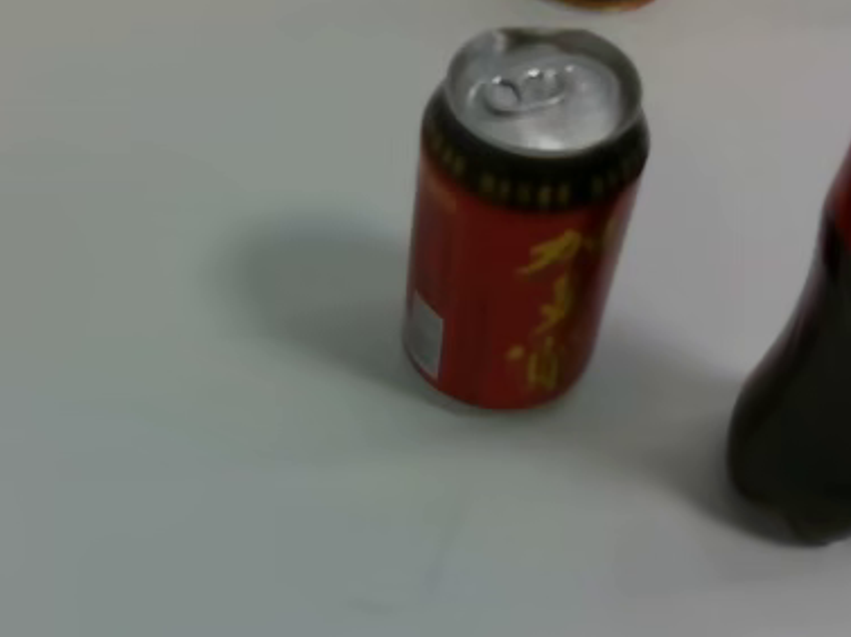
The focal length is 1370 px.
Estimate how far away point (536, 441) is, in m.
0.448
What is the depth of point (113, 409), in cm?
46.1
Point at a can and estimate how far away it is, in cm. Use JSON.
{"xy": [531, 222], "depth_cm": 38.6}
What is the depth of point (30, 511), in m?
0.434
